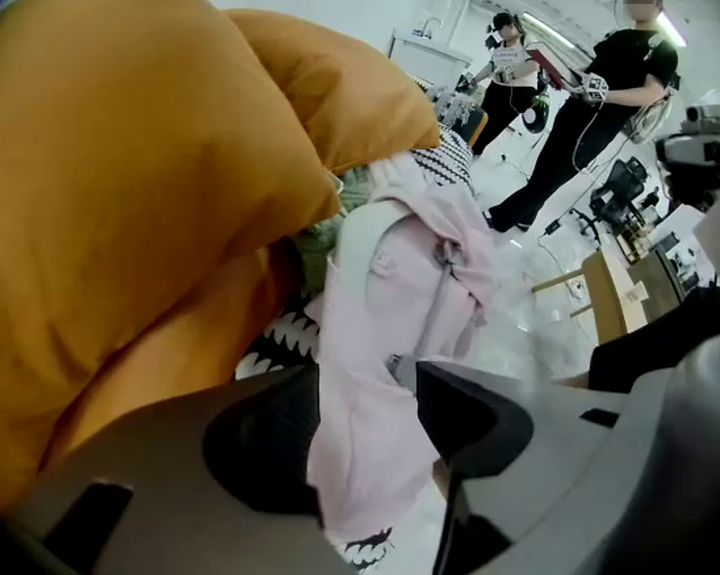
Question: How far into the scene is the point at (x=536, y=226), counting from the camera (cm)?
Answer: That's 124.1 cm.

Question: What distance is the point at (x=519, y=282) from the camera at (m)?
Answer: Maybe 0.885 m.

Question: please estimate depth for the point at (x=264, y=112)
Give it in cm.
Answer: It's 7.6 cm away.

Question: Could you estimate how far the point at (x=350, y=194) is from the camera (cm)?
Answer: About 28.0 cm from the camera.

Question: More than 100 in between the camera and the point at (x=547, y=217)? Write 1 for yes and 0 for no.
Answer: 0

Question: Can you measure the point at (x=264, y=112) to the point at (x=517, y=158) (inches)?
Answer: Roughly 141.7 in.

